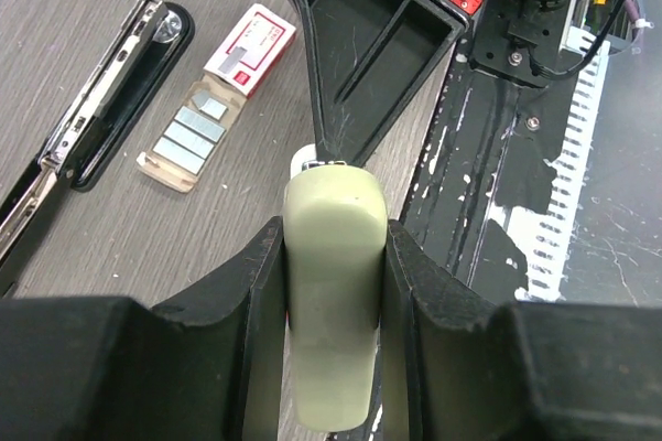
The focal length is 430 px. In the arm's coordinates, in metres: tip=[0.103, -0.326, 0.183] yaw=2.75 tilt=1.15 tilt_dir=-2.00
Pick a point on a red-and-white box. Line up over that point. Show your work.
Red-and-white box: pixel (262, 35)
Where the gripper would land: (330, 227)
Offset right in the picture: about -0.043 m
Offset up in the picture: about 0.169 m
Picture right, in the arm's axes = (cos(yaw), sin(yaw)) = (cos(2.75), sin(2.75)) = (-0.924, 0.382)
Picture up, in the arm's axes = (-sin(yaw), cos(yaw)) = (-0.382, -0.924)
Move = offset right * picture right + offset up * picture up = -0.043 * (-0.924, 0.382) + 0.169 * (-0.382, -0.924) = (-0.025, -0.173) m
Goal = tip + move = (0.103, -0.326) + (-0.025, -0.173) = (0.078, -0.499) m
Distance to move = sqrt((-0.025)^2 + (-0.173)^2) = 0.175 m
Lined up before moving (within 0.02 m)? 0.175 >= 0.02, so no
